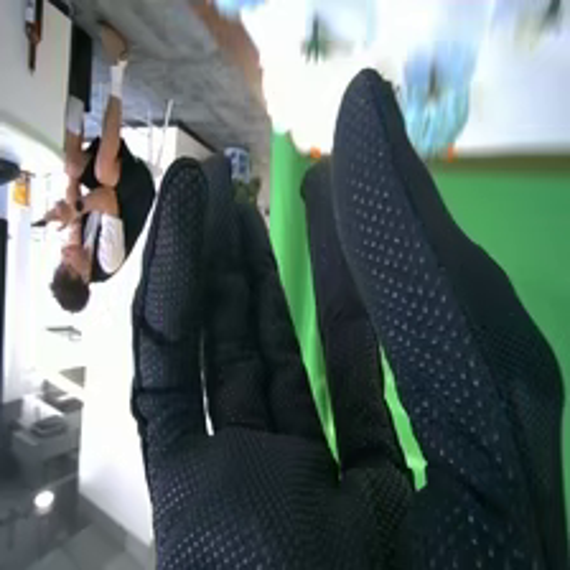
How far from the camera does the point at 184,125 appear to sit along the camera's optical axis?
2598 mm

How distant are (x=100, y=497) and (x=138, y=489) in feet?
1.93

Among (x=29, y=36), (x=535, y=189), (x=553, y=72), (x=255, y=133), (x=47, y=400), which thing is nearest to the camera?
(x=553, y=72)

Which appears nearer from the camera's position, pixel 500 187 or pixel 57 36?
pixel 500 187

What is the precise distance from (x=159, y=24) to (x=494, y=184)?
5.600ft

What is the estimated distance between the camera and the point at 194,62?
71.15 inches

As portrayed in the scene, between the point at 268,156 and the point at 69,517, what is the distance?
3247 millimetres

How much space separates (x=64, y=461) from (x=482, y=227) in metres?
5.01

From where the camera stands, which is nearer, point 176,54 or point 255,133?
point 176,54

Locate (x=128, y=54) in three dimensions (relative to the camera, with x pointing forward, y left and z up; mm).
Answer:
(1920, 1072, 866)

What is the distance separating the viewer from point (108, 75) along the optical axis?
2.20m

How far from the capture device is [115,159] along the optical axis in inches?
80.36

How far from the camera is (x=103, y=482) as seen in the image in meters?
3.15

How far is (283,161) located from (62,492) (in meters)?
3.96

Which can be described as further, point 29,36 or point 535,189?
point 29,36

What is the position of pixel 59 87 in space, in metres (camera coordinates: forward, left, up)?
(1.738, 1.391, 0.671)

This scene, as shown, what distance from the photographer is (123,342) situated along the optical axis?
10.047 feet

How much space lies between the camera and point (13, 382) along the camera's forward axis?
444.3cm

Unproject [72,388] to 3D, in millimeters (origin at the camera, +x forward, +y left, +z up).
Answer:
(4829, 3649, -1002)

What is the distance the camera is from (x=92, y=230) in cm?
214.0

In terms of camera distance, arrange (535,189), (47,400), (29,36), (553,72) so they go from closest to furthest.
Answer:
(553,72), (535,189), (29,36), (47,400)

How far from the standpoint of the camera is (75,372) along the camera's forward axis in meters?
4.83

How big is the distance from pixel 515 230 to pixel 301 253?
30.85 inches
